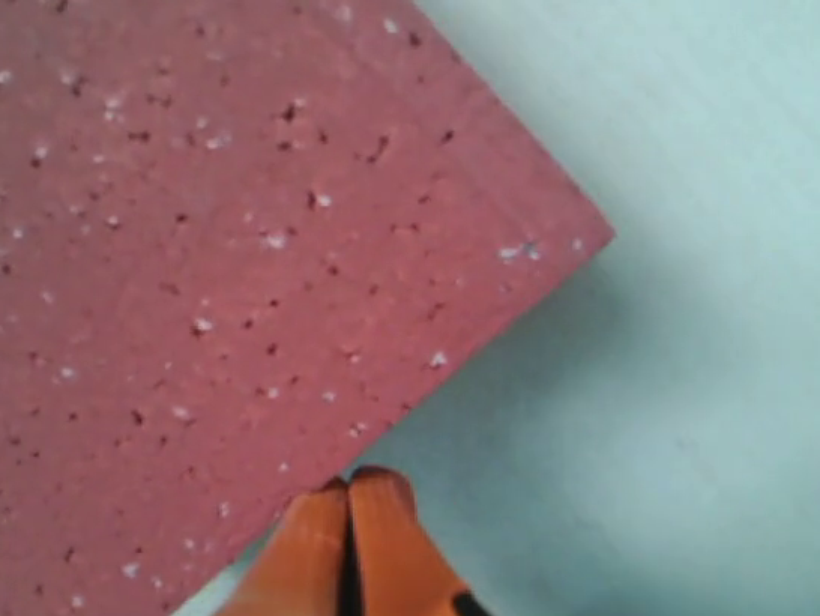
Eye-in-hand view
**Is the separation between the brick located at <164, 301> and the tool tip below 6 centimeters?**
yes

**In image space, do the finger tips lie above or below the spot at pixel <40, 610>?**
above

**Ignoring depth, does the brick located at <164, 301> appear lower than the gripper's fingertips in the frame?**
no

